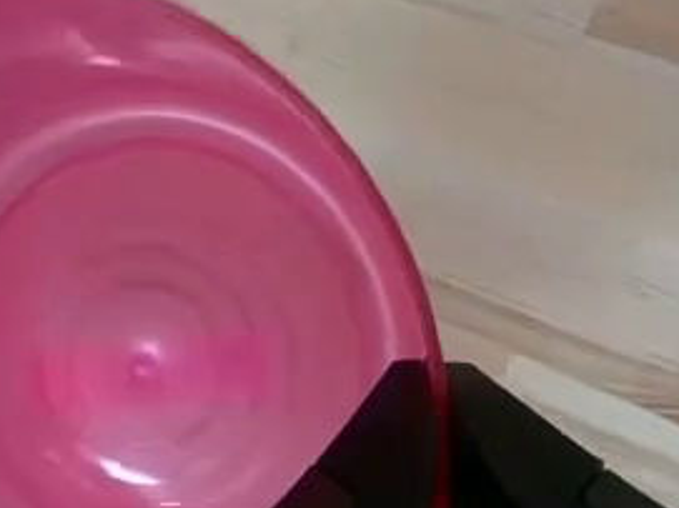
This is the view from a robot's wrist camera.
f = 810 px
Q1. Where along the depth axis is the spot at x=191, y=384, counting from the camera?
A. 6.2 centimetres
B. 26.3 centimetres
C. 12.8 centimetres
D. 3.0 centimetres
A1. C

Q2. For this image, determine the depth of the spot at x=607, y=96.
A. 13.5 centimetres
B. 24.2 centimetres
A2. B

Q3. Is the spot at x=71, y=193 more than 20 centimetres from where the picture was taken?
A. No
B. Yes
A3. A

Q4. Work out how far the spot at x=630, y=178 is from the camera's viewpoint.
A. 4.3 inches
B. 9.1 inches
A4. B

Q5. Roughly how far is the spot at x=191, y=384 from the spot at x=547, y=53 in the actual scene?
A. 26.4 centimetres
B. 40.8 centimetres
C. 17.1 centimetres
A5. C

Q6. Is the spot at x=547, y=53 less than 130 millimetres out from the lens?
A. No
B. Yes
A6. A

